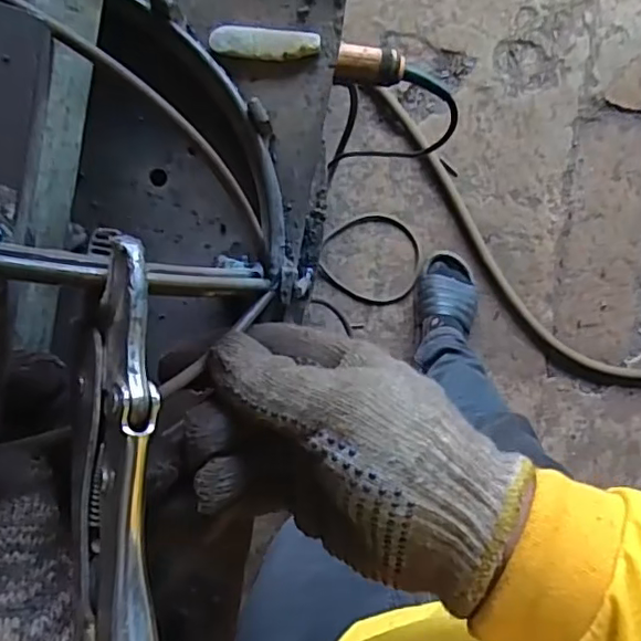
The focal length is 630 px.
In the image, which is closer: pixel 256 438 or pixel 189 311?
pixel 256 438

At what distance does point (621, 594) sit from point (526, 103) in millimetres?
1055

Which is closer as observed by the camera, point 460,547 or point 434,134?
point 460,547

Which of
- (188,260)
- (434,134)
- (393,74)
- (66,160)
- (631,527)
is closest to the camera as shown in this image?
(631,527)

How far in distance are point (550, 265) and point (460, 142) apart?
0.279m

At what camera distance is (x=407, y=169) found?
1115mm

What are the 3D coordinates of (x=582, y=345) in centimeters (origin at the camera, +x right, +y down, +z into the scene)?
(48.9, 4.6, 116.8)

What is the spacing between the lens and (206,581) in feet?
1.004

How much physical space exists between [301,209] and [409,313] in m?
0.869

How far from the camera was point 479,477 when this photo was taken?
0.744 feet

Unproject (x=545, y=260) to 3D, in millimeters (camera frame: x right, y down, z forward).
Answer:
(410, -110, 1144)

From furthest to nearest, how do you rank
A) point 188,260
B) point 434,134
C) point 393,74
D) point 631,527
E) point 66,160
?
1. point 434,134
2. point 393,74
3. point 188,260
4. point 66,160
5. point 631,527

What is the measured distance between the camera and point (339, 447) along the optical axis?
0.729 feet

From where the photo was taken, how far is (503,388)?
116.6cm

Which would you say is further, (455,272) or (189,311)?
(455,272)

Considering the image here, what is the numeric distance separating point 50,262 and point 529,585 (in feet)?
0.628

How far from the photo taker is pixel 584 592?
21.5cm

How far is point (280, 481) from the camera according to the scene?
0.268 meters

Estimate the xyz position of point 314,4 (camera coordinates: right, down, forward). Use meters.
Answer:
(-0.003, -0.140, 0.277)

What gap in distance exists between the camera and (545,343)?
1161 mm

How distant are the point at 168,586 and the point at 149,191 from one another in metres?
0.186

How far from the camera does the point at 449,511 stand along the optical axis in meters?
0.222

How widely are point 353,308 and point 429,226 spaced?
20.2 centimetres
